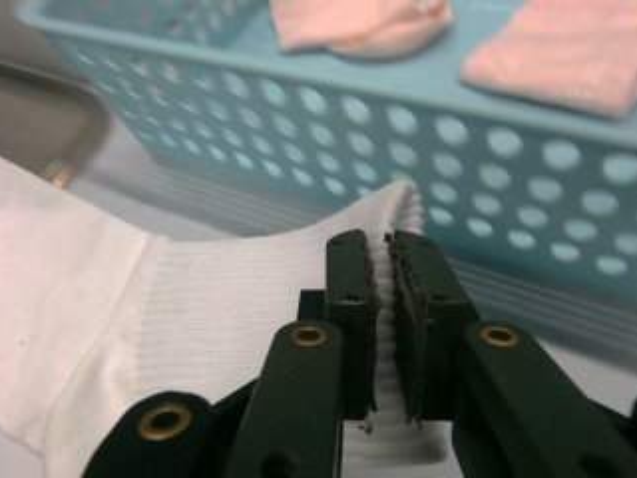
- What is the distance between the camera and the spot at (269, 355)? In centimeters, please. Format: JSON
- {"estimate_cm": 6.9}
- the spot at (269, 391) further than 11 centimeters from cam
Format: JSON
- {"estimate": false}
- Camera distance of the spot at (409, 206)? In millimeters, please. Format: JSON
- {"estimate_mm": 130}
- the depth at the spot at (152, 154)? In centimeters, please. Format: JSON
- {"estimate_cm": 23.8}
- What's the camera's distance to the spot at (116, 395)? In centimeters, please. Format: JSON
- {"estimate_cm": 14.4}
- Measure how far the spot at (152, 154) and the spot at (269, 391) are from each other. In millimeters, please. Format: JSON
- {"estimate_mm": 207}
